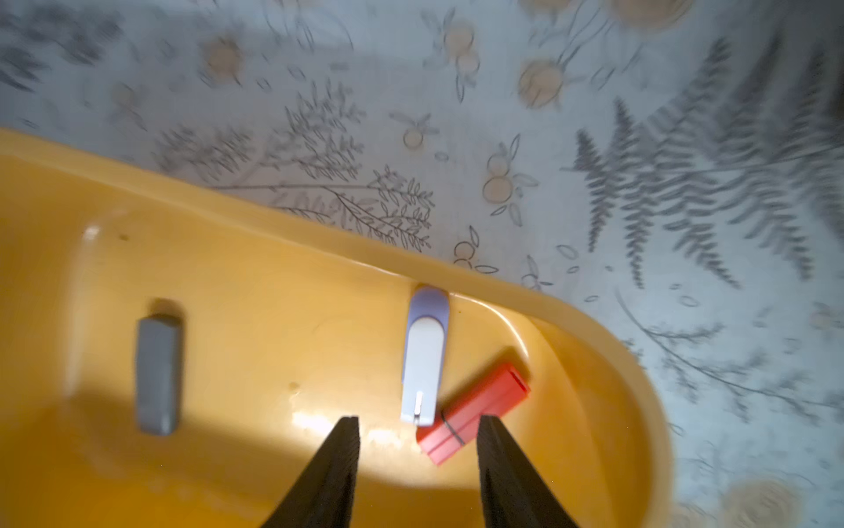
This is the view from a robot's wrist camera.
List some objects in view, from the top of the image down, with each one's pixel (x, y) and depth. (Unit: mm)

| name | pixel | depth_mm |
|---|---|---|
| dark gray block | [159, 361] | 138 |
| red block | [499, 392] | 135 |

